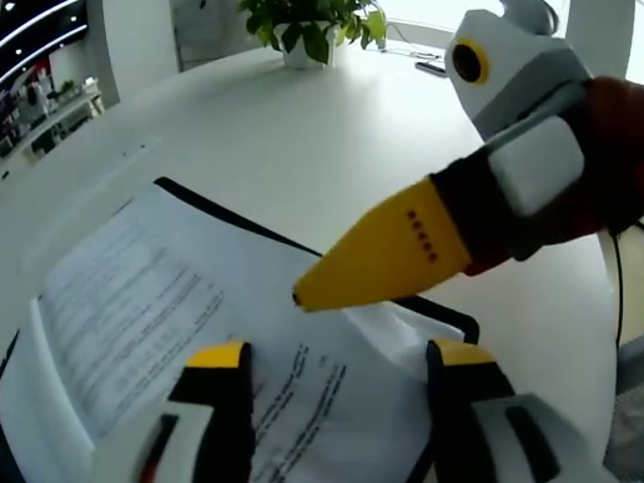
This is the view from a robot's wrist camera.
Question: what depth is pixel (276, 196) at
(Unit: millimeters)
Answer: 217 mm

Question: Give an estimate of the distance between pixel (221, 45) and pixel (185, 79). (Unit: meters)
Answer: 2.326 m

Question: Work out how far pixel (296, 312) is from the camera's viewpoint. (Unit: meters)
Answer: 0.136 m

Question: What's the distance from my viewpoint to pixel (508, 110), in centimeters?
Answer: 9.7 cm

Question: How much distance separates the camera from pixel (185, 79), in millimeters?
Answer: 641 mm

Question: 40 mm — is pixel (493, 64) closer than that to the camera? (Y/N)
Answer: N

